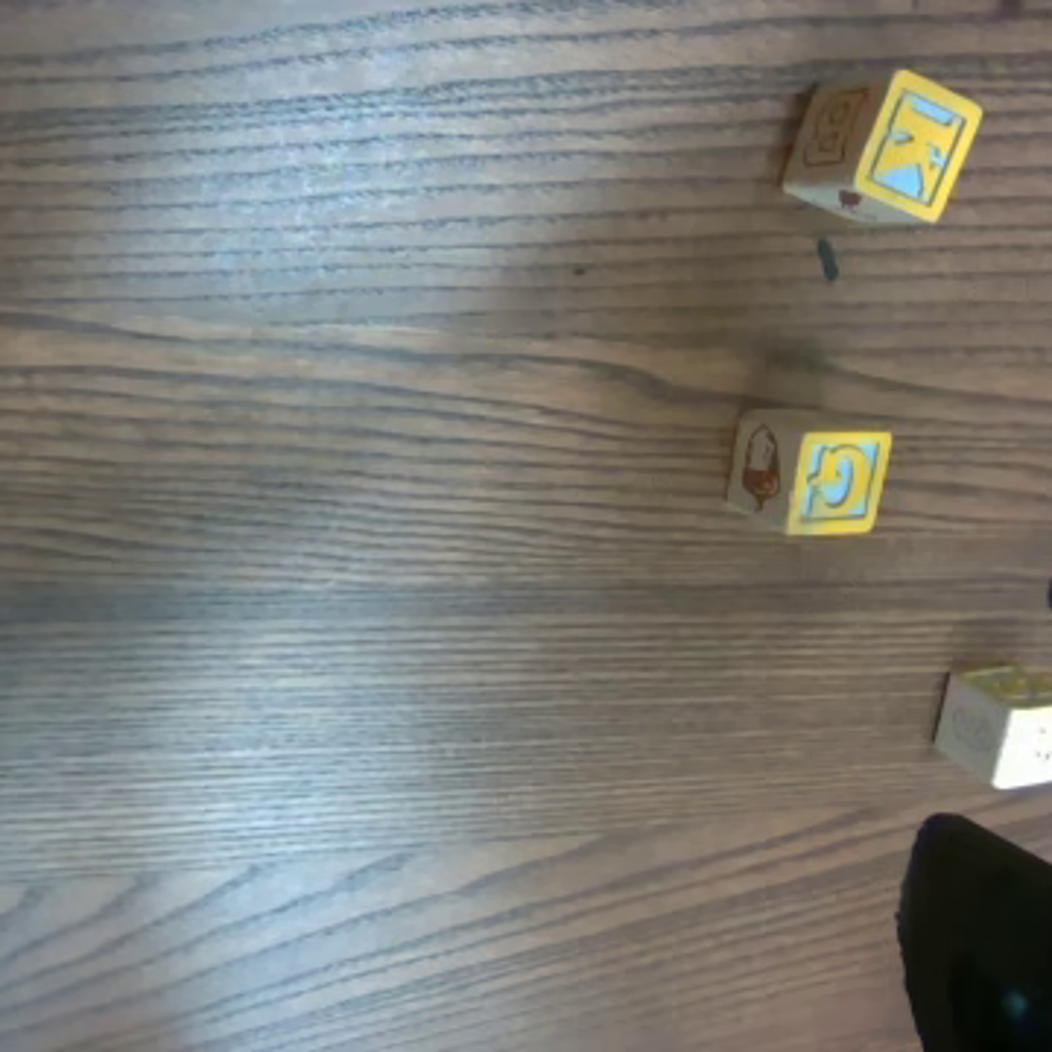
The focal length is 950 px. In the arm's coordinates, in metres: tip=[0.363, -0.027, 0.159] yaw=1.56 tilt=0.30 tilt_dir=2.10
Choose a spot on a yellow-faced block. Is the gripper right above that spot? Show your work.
Yellow-faced block: at (810, 466)
Spot straight below the gripper: (230, 470)
Offset right in the picture ≈ 0.156 m
Offset up in the picture ≈ 0.000 m
Picture right, in the arm's axes = (cos(yaw), sin(yaw)) = (cos(1.56), sin(1.56)) = (0.011, 1.000)
Picture up, in the arm's axes = (-sin(yaw), cos(yaw)) = (-1.000, 0.011)
Move = offset right × picture right + offset up × picture up = 0.156 × (0.011, 1.000) + 0.000 × (-1.000, 0.011) = (0.002, 0.156) m
Target = tip + move = (0.363, -0.027) + (0.002, 0.156) = (0.365, 0.129) m
Length of the move = √(0.002² + 0.156²) = 0.156 m
Lined up (within 0.02 m)? 0.156 ≥ 0.02, so no
